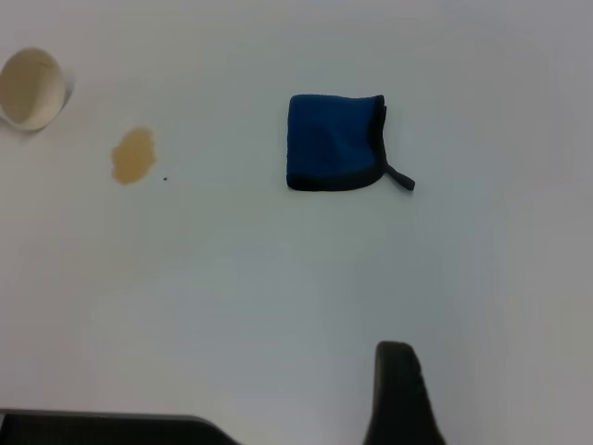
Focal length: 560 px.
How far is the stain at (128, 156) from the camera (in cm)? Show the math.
Real size ≈ 4.6 cm
Edges: (112, 158), (154, 153)
Size in the image = √((154 − 112)² + (158 − 153)²) = 42 px
Depth = focal length × real size ÷ size in the image = 560 × 4.6 ÷ 42 = 61.3 cm
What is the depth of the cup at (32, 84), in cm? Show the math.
Real size ≈ 8.9 cm
Edges: (32, 48), (32, 130)
Size in the image = 130 − 48 = 82 px
Depth = focal length × real size ÷ size in the image = 560 × 8.9 ÷ 82 = 60.8 cm
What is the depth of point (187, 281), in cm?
53.2
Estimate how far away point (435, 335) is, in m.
0.492
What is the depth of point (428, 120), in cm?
62.4
